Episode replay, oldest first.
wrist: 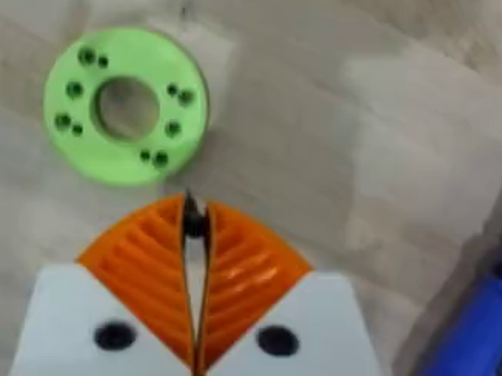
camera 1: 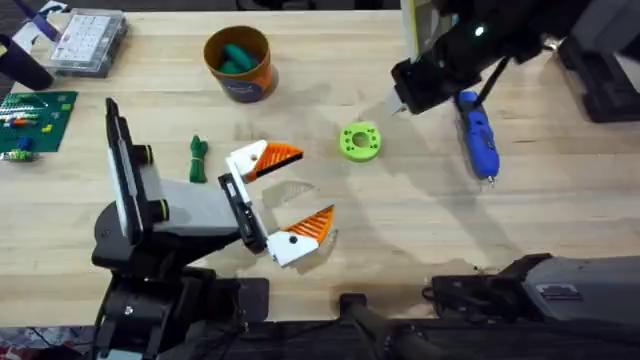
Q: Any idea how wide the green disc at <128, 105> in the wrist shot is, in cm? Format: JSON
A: {"estimate_cm": 8.9}
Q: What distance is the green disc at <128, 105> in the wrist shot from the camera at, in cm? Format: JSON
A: {"estimate_cm": 32.1}
